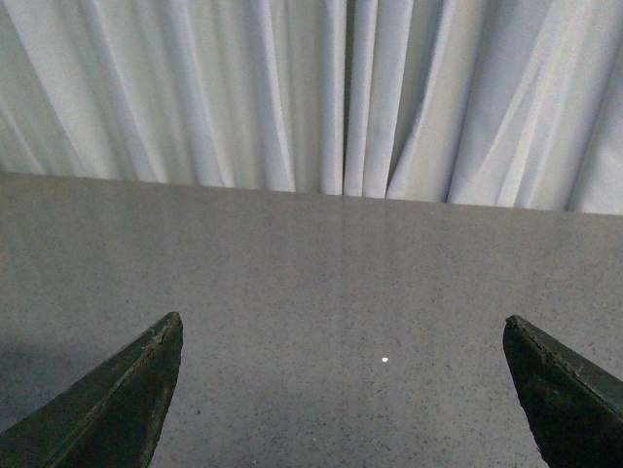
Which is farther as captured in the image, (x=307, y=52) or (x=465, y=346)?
(x=307, y=52)

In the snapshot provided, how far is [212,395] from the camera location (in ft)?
1.16

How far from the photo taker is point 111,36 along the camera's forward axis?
0.61 meters

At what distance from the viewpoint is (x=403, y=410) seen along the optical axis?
13.16 inches

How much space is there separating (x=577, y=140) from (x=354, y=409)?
1.702ft

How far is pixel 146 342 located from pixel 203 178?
2.287 feet

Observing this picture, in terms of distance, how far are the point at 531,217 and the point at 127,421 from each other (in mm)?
665

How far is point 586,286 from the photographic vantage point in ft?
1.54

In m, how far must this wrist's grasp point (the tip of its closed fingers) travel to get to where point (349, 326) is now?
0.33

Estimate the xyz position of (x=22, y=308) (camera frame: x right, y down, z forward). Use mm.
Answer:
(-347, 84, 461)

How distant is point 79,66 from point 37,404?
22.74 inches

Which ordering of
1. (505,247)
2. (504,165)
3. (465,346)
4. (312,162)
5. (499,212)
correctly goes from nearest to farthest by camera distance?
(465,346) < (505,247) < (504,165) < (499,212) < (312,162)

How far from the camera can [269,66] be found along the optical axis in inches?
22.61

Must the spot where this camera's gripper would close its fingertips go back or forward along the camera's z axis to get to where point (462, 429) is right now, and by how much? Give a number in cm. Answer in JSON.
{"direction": "forward", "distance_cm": 21.8}

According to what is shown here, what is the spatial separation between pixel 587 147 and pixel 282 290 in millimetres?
498

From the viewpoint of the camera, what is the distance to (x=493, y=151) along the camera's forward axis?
22.49 inches

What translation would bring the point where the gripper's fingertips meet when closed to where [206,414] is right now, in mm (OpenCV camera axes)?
(-100, 131, 237)

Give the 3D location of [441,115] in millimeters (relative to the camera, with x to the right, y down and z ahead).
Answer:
(196, -186, 583)

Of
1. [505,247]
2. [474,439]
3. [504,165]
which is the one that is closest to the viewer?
[474,439]

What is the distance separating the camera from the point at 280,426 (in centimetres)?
32.6

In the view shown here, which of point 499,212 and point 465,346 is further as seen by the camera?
point 499,212

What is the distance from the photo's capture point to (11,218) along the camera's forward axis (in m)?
0.65

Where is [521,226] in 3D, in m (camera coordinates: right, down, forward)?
(0.320, -0.018, 0.590)

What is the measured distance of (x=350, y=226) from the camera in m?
0.60

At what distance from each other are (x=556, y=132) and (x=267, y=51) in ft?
1.44

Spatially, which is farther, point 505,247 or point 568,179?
point 568,179

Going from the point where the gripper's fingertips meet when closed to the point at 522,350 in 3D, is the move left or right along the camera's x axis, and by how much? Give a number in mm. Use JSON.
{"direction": "right", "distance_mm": 42}
